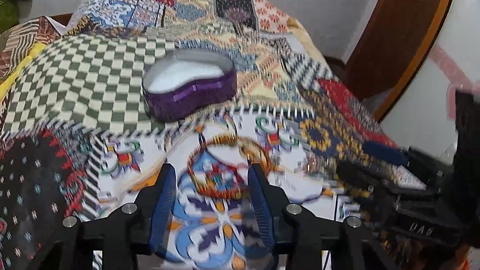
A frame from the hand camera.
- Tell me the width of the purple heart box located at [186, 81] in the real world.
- ~9.8 centimetres
